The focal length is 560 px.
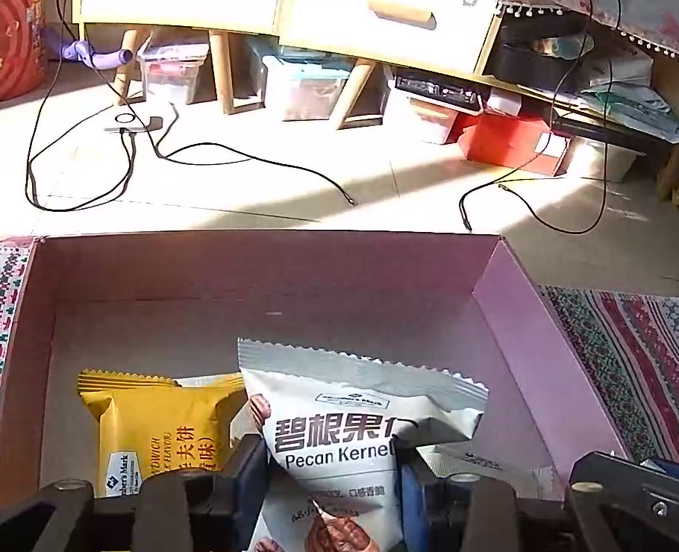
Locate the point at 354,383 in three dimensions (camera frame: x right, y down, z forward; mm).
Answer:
(4, 28, 144)

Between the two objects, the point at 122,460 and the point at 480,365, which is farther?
the point at 480,365

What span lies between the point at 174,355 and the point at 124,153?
782 mm

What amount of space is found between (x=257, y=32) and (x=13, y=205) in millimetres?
529

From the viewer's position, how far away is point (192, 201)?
878mm

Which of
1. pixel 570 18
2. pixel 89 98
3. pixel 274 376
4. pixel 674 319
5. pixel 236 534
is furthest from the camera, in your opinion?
pixel 89 98

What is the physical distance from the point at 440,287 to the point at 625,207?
1.114 metres

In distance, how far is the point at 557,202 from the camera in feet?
3.727

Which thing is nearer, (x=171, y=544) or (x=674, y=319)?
(x=171, y=544)

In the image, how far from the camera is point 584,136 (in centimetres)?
112.5

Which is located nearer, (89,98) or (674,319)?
(674,319)

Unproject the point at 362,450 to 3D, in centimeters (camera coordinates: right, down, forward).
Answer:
(0.5, 4.1, 12.7)

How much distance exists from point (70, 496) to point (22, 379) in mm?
141

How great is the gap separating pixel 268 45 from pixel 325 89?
149 millimetres

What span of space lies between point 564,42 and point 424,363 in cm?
92.1

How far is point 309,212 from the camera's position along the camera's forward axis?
92.1 centimetres

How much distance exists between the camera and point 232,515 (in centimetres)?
9.5

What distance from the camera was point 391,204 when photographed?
38.70 inches

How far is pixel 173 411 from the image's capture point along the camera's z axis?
0.607ft

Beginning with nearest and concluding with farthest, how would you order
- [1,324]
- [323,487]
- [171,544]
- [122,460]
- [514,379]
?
[171,544], [323,487], [122,460], [1,324], [514,379]

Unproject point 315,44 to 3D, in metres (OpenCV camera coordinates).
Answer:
(-0.043, -0.435, 0.980)

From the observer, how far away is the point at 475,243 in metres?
0.312

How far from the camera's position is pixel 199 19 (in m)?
0.924
